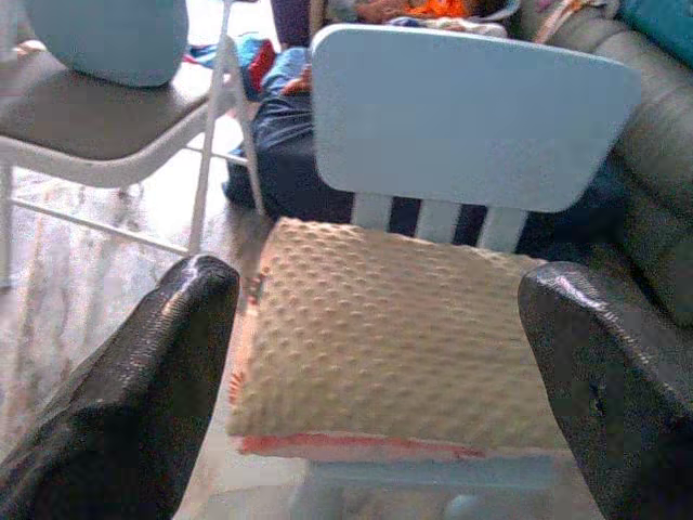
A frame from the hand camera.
Taking the pillow at x=396, y=352 as the reference, how far behind it is the point at x=554, y=173 in depth?

10 centimetres.

Compute the depth of the point at x=226, y=229 in camera coordinates.

110 centimetres.

Any idea how far the pillow at x=396, y=352 is from the point at x=369, y=300?

7 centimetres.

For this image, determine the depth of the point at x=261, y=321.

47 centimetres.

Which of the point at x=403, y=413 and the point at x=399, y=135 is the camera farther from?

The point at x=399, y=135.

